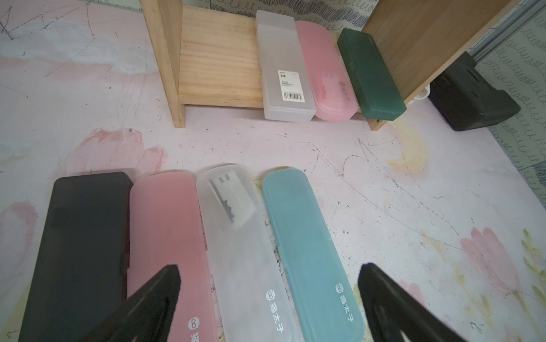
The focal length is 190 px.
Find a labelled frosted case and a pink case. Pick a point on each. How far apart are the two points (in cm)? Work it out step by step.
Labelled frosted case: at (251, 292), depth: about 22.4 cm
Pink case: at (336, 103), depth: about 29.2 cm
Offset across the image: about 25.9 cm
Depth offset = 29.2 - 22.4 = 6.8 cm
Distance = sqrt(offset across the image^2 + depth offset^2) = sqrt(25.9^2 + 6.8^2) = 26.8 cm
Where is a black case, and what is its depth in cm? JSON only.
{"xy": [78, 286], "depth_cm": 17.9}
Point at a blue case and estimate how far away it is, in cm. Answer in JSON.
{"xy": [325, 302], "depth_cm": 23.4}
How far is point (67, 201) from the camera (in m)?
0.205
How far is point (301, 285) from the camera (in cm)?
23.7
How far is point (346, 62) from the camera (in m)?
0.365
